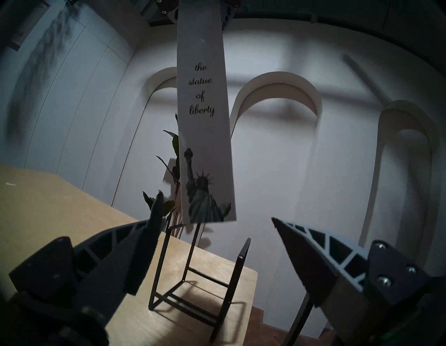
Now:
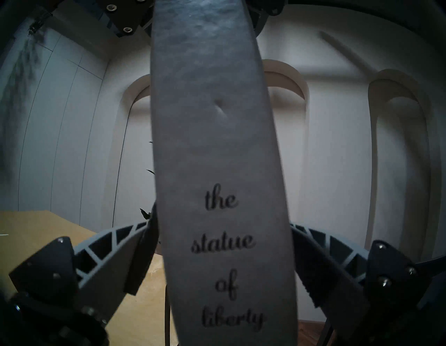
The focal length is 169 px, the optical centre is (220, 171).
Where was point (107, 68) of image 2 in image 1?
[134, 54]
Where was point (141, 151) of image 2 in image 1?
[153, 138]
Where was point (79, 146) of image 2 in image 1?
[94, 123]
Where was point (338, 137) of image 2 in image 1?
[343, 157]
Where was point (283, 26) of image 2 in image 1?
[309, 43]
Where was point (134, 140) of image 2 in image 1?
[148, 127]
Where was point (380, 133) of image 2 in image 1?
[384, 160]
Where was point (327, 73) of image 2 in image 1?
[343, 94]
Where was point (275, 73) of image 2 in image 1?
[293, 86]
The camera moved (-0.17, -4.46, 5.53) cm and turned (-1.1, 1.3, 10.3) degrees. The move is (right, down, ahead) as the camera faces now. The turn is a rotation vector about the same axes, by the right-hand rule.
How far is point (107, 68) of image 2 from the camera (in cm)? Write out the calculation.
Same point in image 1: (134, 54)
Lens distortion: too large to triangulate
Depth by eye ≈ 211.4 cm
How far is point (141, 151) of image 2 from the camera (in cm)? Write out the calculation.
Same point in image 1: (153, 138)
Lens distortion: small
Corrected for the turn = (153, 138) rotated by (1.1, -1.3, -10.3) degrees = (143, 147)
Parallax in y = 147 - 151 = -4 px, too small to triangulate
Depth by eye ≈ 198.6 cm
